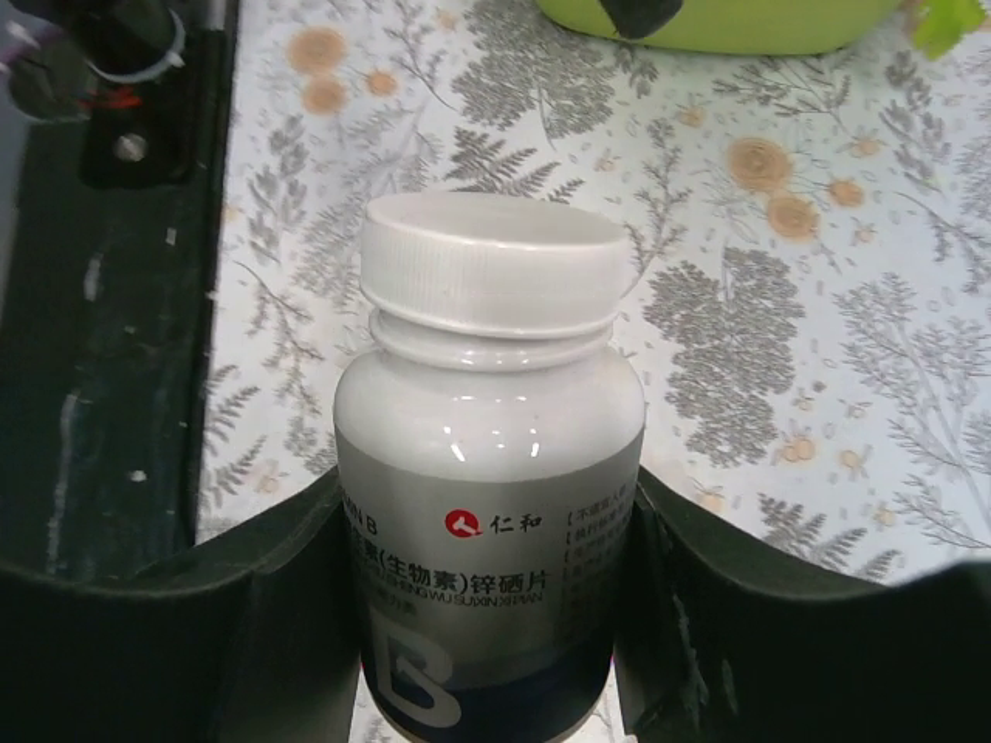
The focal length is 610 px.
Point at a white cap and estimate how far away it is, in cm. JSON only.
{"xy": [480, 263], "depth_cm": 7.3}
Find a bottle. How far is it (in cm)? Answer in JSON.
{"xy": [490, 418], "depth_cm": 7.9}
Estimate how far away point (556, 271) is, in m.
0.075
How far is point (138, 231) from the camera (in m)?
0.378
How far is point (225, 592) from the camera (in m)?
0.062
